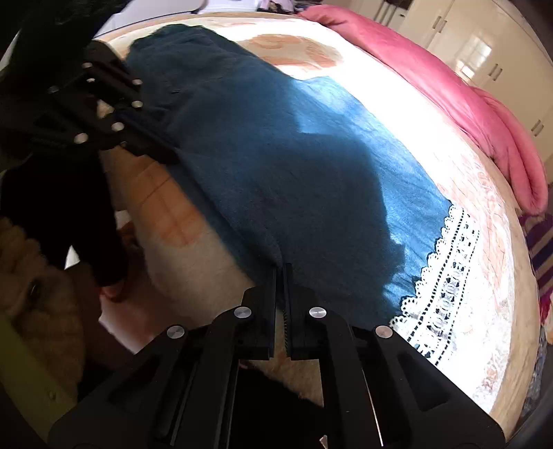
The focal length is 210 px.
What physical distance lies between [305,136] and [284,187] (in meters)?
0.06

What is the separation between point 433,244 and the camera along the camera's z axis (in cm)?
16.0

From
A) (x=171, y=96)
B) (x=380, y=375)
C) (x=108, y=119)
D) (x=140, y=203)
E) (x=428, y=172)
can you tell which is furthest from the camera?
(x=428, y=172)

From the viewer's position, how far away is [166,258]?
0.458 feet

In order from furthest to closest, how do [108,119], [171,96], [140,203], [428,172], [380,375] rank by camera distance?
[428,172]
[171,96]
[140,203]
[108,119]
[380,375]

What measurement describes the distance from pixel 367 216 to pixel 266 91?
16.8 centimetres

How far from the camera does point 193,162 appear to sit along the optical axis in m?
0.15

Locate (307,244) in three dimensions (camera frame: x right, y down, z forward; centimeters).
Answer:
(2.1, 1.6, 14.0)

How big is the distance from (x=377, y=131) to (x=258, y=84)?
0.15m

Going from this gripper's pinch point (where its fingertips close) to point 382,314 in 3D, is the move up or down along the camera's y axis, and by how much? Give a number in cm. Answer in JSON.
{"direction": "down", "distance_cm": 2.9}

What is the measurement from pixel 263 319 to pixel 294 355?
1.8 centimetres

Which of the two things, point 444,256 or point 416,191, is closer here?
point 444,256

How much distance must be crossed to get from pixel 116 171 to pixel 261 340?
19.7cm

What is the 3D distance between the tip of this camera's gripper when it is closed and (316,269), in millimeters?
26

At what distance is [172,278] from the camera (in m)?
0.14

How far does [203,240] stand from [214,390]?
0.11 meters

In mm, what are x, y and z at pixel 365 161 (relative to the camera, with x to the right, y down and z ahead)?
(87, -57, 189)

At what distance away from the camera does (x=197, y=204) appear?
14.5 centimetres

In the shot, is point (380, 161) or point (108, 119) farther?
point (380, 161)

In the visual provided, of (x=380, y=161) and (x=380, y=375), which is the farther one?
(x=380, y=161)

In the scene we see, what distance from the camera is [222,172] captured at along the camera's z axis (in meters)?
0.15

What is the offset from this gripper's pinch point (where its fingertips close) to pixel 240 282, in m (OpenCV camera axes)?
(-0.024, 0.004, 0.004)

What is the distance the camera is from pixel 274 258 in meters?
0.13

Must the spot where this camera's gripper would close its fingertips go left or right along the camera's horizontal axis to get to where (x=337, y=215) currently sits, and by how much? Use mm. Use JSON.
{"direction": "right", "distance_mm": 45}

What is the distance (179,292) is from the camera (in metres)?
0.14

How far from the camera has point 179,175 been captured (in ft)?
0.49

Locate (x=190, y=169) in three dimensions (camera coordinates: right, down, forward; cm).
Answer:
(-6.3, -3.8, 14.5)
